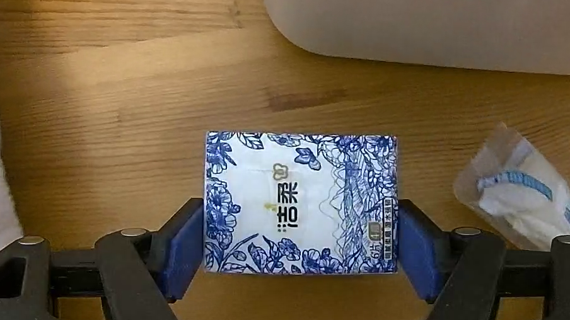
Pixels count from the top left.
1. Measure the width of the blue-and-white floral wrapper at <300, 202> from the image. Roughly is fine. Answer in a sentence.
In reality, the blue-and-white floral wrapper at <300, 202> is 2 inches wide.
2. Next: the round light wooden table at <127, 76> or the blue-and-white floral wrapper at <300, 202>, which is closer to the camera? Answer in a sentence.
Between the round light wooden table at <127, 76> and the blue-and-white floral wrapper at <300, 202>, the one that comes first in depth is the blue-and-white floral wrapper.
